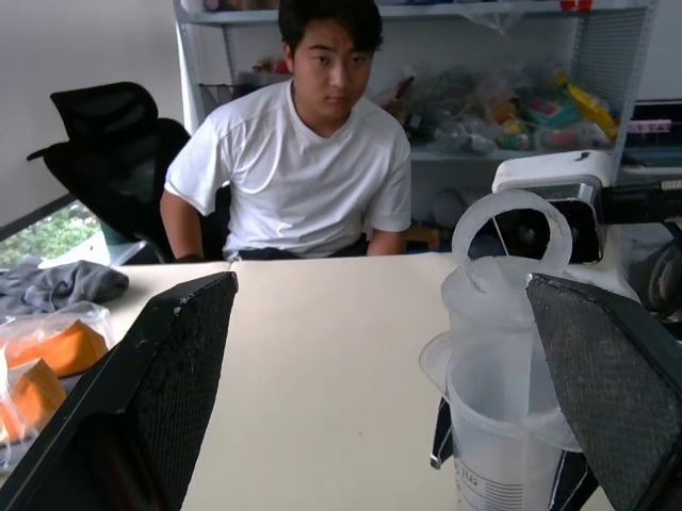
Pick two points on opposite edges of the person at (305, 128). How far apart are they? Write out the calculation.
Actual span ≈ 46.6 cm
Endpoints: (196, 132), (400, 126)
Apparent span = √((400 - 196)² + (132 - 126)²) = 204 px
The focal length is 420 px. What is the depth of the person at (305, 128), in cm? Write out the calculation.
Distance from the camera = focal length × actual span / apparent span = 420 × 46.6 / 204 = 95.9 cm
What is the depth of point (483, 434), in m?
0.147
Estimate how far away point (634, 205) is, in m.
0.174
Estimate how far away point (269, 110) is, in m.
0.901
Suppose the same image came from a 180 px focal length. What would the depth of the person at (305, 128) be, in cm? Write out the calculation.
Distance from the camera = focal length × actual span / apparent span = 180 × 46.6 / 204 = 41.1 cm
